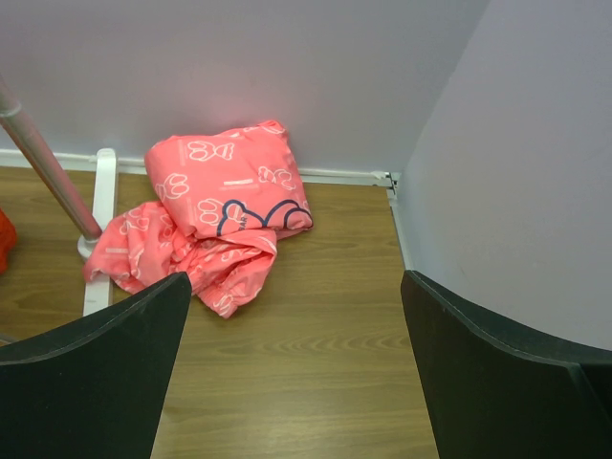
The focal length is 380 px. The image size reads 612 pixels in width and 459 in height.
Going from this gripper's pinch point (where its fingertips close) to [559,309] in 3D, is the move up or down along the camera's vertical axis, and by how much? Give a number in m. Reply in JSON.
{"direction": "down", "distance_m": 0.059}

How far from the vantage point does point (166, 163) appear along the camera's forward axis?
551 millimetres

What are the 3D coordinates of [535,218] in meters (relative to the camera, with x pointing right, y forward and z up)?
(0.249, 0.407, 0.014)

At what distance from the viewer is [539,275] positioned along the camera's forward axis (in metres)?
0.402

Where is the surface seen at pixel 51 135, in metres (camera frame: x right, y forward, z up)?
(-0.420, 0.606, 0.157)

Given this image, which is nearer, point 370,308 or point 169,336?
point 169,336

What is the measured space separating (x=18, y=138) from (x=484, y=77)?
1.778ft

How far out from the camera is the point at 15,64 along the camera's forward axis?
1.665ft

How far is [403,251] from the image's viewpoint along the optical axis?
2.140ft

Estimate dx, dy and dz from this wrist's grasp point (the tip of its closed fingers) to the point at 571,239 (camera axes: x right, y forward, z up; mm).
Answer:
(263, 213, 12)

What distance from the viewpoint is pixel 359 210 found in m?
0.671

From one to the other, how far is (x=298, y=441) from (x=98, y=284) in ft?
1.087

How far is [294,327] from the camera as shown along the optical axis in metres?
0.530

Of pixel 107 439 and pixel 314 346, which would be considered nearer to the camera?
pixel 107 439

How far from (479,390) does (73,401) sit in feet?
0.284

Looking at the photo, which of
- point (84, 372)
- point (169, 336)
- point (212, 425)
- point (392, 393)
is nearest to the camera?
point (84, 372)

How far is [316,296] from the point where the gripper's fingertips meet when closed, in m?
0.421

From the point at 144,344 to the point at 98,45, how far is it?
0.532 m

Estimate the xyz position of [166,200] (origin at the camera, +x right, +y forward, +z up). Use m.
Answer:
(-0.204, 0.539, 0.045)

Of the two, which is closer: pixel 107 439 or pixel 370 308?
pixel 107 439

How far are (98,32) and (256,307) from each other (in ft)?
1.381

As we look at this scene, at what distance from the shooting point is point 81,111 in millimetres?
576

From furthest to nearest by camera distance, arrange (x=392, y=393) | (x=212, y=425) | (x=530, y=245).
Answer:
(x=392, y=393) > (x=212, y=425) > (x=530, y=245)

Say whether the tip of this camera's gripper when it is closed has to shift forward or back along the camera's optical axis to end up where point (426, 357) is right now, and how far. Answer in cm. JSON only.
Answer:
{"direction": "back", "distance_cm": 3.0}

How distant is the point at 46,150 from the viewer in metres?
0.384

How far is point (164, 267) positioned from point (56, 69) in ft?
1.049

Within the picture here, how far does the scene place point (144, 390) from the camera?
0.108 metres
